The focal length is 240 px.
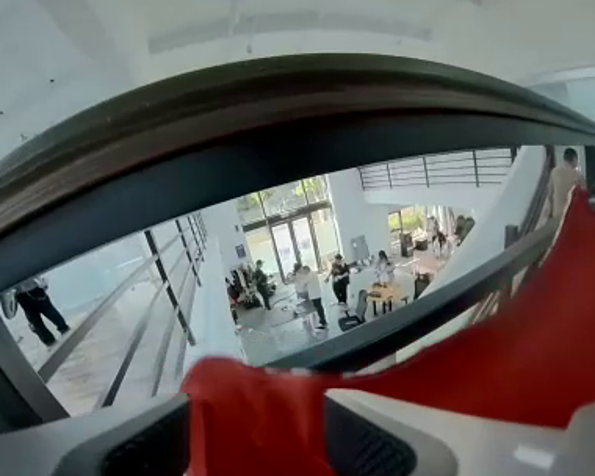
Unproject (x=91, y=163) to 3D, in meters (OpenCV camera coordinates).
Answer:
(-0.104, -0.044, 0.095)

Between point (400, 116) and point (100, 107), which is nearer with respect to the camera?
point (100, 107)

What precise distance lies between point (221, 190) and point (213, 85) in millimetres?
59

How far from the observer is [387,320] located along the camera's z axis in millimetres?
251

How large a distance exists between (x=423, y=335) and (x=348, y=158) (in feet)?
0.690

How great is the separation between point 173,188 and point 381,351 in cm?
23.5

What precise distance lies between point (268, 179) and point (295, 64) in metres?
0.071

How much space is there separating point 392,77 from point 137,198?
7.17 inches

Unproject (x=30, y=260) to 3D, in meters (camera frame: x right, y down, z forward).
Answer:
(-0.161, 0.007, 0.090)

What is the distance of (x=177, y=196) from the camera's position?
119mm

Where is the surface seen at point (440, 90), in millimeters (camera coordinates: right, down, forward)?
(116, -119, 170)

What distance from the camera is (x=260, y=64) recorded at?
12.3 cm

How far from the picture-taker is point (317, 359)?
0.213 m

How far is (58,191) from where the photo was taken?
0.090 m

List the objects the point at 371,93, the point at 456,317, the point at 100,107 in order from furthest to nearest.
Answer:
the point at 456,317, the point at 371,93, the point at 100,107

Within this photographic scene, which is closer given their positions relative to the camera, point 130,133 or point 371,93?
point 130,133

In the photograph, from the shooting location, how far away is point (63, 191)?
9.1 centimetres

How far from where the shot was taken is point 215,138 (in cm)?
11.8

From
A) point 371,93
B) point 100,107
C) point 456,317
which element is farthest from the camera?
point 456,317

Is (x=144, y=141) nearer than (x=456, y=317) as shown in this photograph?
Yes

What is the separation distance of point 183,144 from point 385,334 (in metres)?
0.239

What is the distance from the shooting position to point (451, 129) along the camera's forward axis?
186 millimetres

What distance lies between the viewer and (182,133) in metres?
0.111
